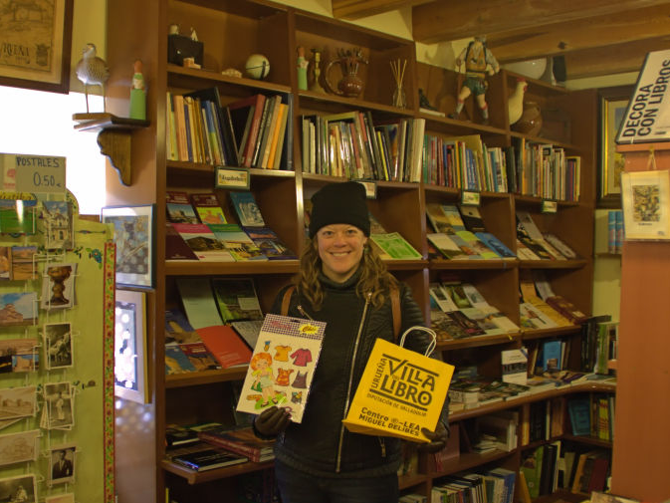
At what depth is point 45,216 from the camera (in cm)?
207

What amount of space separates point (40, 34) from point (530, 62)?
3.06 metres

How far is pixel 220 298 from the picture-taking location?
2972 millimetres

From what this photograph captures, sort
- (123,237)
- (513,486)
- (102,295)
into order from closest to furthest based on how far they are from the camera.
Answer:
(102,295), (123,237), (513,486)

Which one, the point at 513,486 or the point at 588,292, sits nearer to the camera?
the point at 513,486

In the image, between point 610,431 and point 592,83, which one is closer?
point 610,431

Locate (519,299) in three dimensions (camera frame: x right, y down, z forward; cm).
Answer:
(106, 27, 422)

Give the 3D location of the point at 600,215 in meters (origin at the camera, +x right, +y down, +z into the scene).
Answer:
(1.75, -0.24, 4.87)

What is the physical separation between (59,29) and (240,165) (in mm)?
810

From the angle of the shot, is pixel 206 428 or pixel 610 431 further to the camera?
pixel 610 431

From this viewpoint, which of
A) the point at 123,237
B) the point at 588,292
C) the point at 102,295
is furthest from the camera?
the point at 588,292

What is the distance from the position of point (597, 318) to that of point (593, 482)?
39.1 inches

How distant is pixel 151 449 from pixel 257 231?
975 mm

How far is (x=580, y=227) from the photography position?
16.0ft

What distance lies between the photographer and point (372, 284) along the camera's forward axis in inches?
83.6

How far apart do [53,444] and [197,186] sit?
1.24 metres

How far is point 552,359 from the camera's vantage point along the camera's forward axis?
14.6 feet

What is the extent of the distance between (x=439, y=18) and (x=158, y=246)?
2136mm

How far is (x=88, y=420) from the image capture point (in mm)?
2167

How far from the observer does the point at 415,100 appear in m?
3.57

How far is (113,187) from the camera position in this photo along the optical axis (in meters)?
2.75

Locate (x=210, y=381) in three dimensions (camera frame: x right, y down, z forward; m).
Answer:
(-0.45, 0.47, 2.60)

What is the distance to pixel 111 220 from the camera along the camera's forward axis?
2713 millimetres
